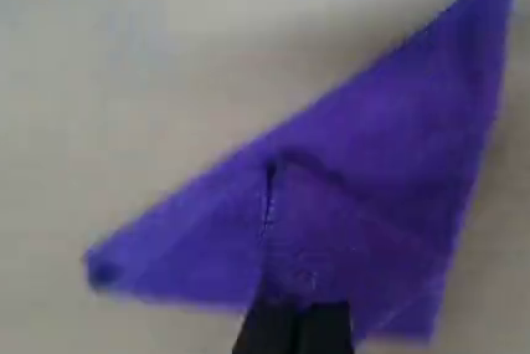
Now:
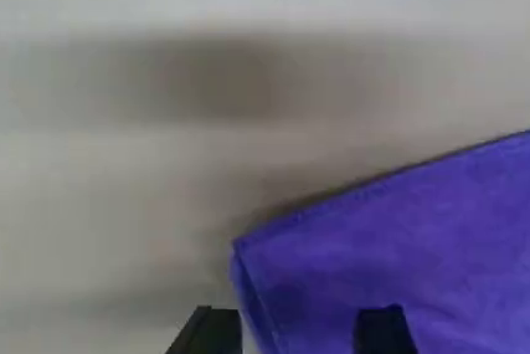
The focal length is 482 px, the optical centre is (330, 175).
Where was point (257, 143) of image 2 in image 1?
[74, 192]
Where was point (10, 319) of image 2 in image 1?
out of view
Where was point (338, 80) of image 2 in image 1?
[106, 146]
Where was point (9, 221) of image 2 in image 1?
out of view
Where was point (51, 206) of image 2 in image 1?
out of view
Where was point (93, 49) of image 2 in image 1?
out of view
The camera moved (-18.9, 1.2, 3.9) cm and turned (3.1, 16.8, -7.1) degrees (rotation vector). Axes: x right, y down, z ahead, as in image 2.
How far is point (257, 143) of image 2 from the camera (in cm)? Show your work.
Match in image 1: (74, 192)
Lens distortion: small
Without the rotation = (74, 192) rotated by (-3.1, -16.8, 7.1) degrees = (-151, 176)
Shift in x = -151 − 257 = -408 px
Pixels from centre = -151 − 330 = -481 px
Depth = (focal length × move right − pixels from centre × move ahead) / shift = (482 × (-18.9) − (-481) × 3.9) / (-408) = (-9109.8 − (-1875.9)) / (-408) = -7233.9 / (-408) = 17.7 cm
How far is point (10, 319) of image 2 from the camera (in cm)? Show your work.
Match in image 1: out of view, so can't triangulate
Estimated depth ≈ 18.6 cm
